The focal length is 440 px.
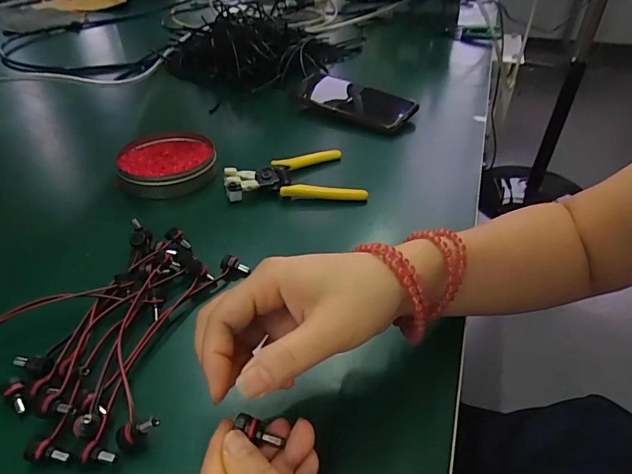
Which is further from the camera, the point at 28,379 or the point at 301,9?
the point at 301,9

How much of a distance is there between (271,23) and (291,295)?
61.2 centimetres

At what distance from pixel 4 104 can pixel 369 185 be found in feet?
3.230

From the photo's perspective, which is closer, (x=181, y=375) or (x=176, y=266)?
(x=181, y=375)

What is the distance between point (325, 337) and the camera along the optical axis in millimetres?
199

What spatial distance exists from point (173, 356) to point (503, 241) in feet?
0.751

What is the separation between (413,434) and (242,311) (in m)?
0.134

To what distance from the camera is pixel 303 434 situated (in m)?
0.200

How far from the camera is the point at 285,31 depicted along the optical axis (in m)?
0.710

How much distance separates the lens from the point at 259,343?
0.239 meters

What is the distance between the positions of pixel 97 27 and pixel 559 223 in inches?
43.96

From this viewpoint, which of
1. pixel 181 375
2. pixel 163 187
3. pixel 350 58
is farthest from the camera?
pixel 350 58

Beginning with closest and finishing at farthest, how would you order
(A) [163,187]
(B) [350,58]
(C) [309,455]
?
(C) [309,455]
(A) [163,187]
(B) [350,58]

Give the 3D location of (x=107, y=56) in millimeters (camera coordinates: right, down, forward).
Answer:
(-498, -431, 1023)

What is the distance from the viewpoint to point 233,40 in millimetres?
696

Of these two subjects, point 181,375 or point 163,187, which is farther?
point 163,187

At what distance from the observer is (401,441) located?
26.0 centimetres

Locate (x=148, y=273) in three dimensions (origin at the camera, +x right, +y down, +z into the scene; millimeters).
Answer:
(-128, 28, 330)

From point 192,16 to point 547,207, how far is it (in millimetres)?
1123

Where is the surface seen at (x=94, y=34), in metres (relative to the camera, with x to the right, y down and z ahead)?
(-0.528, -0.482, 1.020)

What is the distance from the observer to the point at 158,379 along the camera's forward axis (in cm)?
27.5

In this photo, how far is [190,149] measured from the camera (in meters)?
0.496

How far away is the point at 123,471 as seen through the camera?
23.2 centimetres
